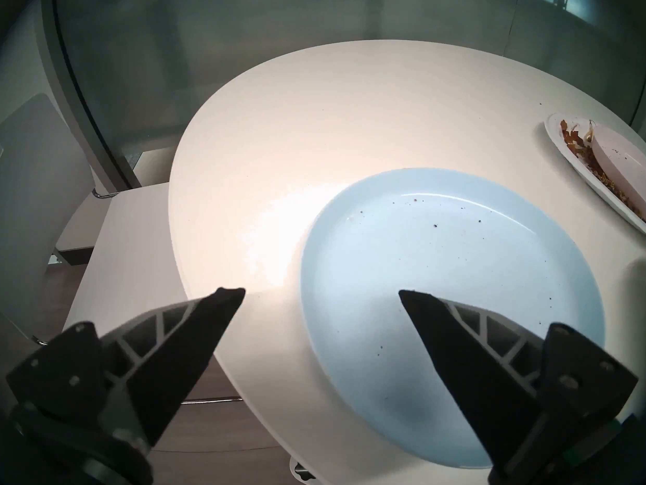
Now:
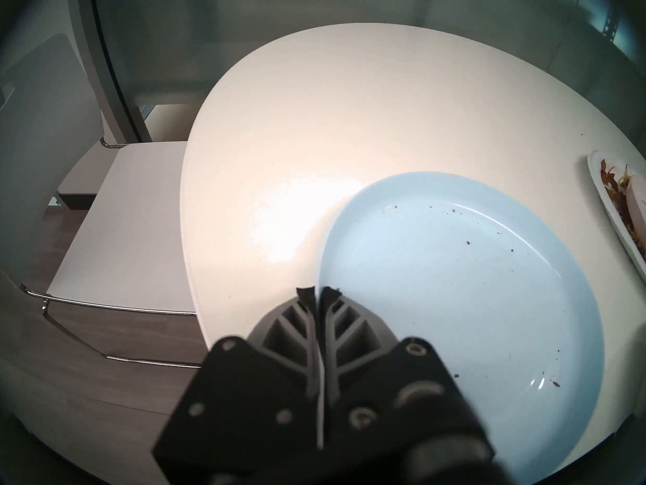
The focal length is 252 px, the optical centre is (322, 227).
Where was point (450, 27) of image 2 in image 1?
[405, 34]
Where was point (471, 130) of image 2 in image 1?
[429, 123]
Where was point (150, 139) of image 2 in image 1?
[139, 184]
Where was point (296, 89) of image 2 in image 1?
[263, 114]
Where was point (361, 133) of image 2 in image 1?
[325, 143]
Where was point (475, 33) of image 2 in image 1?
[430, 35]
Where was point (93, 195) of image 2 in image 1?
[91, 248]
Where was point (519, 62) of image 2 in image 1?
[475, 52]
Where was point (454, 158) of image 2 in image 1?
[413, 150]
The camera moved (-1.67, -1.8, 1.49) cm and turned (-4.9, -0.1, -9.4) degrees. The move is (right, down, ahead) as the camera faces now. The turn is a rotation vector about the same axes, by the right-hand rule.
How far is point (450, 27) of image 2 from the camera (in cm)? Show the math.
In image 1: (405, 34)
Lens distortion: too large to triangulate
Depth ≈ 60.0 cm
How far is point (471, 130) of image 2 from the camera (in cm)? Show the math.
In image 1: (429, 123)
Lens distortion: too large to triangulate
Depth ≈ 25.4 cm
